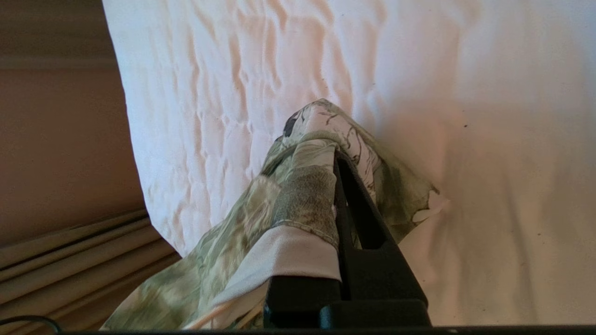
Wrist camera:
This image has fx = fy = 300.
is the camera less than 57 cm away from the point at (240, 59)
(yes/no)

yes

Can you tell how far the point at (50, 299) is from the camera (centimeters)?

115.4 cm

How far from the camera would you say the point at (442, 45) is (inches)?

7.5 in

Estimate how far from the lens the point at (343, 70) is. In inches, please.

10.2 in

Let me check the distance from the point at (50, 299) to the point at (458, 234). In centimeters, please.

150.9 cm

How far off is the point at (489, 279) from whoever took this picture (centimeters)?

20.0 cm

